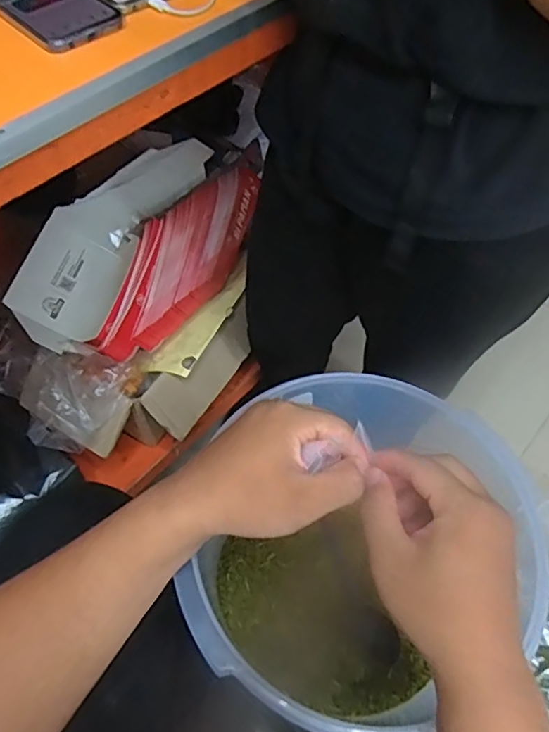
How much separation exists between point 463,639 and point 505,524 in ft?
0.22

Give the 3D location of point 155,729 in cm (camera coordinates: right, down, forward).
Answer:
(-9.3, 28.2, 43.8)

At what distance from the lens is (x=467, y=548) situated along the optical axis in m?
0.31

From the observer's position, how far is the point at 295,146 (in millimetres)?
595

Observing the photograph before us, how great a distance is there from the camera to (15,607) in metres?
0.33

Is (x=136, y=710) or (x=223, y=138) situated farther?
(x=223, y=138)

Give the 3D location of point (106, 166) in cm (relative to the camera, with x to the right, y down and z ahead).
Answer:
(-33.2, -39.5, 105.3)

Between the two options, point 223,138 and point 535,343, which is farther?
point 535,343

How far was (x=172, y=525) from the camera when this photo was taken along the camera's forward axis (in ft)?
1.09

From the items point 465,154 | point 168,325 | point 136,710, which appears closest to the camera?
point 136,710

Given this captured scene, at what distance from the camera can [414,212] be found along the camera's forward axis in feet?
1.69

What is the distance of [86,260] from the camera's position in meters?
0.97

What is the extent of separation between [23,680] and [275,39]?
594 millimetres

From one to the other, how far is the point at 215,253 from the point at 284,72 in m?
0.39

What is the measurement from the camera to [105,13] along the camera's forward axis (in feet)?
1.60

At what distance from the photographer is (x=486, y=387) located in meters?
1.42

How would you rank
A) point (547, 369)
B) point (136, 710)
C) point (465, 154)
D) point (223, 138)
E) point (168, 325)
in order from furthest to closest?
point (547, 369), point (223, 138), point (168, 325), point (465, 154), point (136, 710)

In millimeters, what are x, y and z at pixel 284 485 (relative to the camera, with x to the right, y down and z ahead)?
(6, 71, 335)

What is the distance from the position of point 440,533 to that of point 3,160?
1.320ft

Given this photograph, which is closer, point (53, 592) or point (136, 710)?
point (53, 592)

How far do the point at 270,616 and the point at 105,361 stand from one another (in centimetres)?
54.8

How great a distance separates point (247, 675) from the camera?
34.6 centimetres

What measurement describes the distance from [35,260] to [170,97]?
1.726 ft
